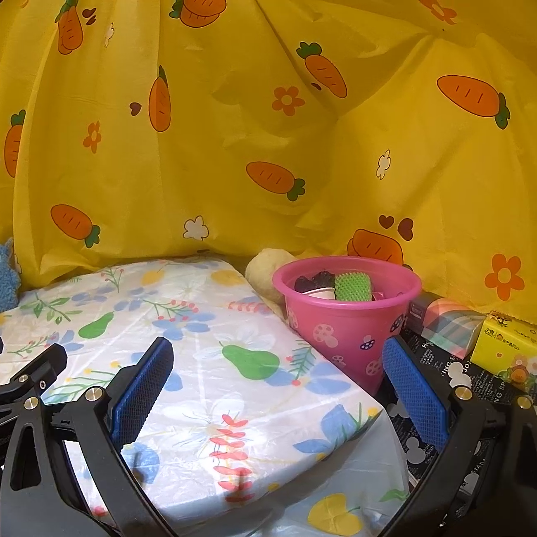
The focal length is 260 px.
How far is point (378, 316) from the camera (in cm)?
30.9
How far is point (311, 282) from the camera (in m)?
0.439
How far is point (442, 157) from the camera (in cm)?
38.1
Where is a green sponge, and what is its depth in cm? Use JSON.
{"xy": [352, 286], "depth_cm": 41.0}
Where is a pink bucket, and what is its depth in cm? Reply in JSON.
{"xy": [348, 332], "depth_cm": 32.1}
